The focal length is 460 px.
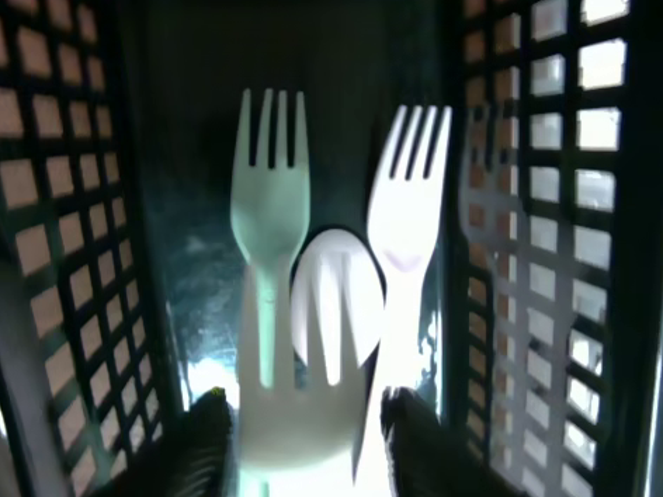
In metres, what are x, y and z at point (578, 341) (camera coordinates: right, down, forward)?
(0.057, 0.022, 0.108)

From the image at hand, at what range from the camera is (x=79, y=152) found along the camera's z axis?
0.333ft

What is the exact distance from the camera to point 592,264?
102 mm

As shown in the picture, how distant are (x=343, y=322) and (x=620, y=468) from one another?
3.29 inches

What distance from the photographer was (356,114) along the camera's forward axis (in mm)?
149

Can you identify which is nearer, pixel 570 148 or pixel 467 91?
pixel 570 148

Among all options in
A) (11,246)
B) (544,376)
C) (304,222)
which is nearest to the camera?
(11,246)

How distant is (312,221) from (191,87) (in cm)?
5.7

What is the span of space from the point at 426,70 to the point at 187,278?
104 mm

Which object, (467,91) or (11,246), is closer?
(11,246)

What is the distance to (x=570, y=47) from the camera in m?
0.099

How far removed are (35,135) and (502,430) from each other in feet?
0.485

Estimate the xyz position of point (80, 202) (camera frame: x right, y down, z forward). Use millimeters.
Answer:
(-57, -10, 100)

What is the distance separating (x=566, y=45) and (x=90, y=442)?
134 millimetres

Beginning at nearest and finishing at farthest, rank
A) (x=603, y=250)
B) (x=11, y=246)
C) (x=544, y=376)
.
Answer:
1. (x=11, y=246)
2. (x=603, y=250)
3. (x=544, y=376)

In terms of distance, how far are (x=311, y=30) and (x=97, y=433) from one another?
0.413ft

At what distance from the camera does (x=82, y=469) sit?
91 millimetres

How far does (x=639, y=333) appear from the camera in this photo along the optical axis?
93 millimetres

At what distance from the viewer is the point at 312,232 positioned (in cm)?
15.2

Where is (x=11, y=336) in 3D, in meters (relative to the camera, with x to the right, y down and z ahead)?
(-0.055, 0.015, 0.074)

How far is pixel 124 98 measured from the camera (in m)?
0.132

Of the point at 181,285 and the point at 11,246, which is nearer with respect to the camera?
the point at 11,246

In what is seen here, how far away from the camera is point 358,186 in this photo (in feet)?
0.509
